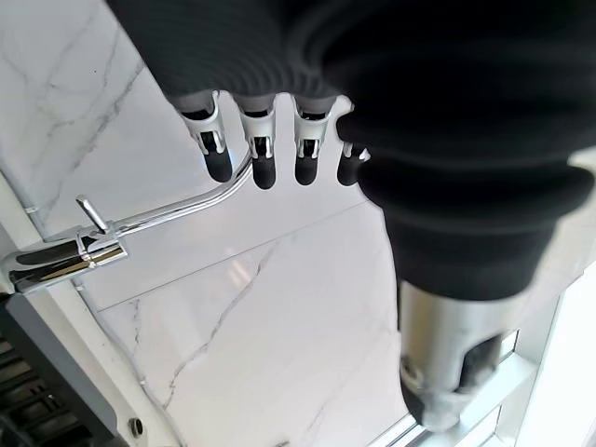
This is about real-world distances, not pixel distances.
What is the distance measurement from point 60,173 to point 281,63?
18.14 inches

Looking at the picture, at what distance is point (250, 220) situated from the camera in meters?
0.539

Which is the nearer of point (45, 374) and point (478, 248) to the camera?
point (478, 248)

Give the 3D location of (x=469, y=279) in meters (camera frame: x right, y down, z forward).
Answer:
(0.035, 0.008, 0.060)

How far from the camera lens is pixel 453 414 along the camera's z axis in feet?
0.269

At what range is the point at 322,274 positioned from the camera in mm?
660

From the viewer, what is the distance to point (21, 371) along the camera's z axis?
0.984 ft

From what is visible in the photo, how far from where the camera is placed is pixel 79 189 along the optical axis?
16.11 inches

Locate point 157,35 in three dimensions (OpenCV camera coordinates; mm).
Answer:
(-30, -43, 61)

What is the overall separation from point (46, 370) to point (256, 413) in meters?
0.509

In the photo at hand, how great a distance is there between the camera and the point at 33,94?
14.08 inches

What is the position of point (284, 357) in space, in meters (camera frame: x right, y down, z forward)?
(-0.039, 0.273, 0.688)

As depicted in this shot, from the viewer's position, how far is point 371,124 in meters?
0.056

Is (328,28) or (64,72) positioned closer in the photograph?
(328,28)

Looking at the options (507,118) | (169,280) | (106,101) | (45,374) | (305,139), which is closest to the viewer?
(507,118)

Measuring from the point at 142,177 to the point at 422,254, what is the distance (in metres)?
0.470

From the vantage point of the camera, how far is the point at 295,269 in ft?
2.038

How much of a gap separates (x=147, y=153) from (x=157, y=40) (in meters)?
0.427

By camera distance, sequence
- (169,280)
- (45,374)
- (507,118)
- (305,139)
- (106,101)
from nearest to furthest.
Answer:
(507,118)
(305,139)
(45,374)
(106,101)
(169,280)

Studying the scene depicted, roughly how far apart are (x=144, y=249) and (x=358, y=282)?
1.553 feet

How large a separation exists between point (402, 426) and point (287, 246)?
0.905 meters

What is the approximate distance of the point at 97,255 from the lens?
0.314m

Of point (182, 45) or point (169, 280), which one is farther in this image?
point (169, 280)
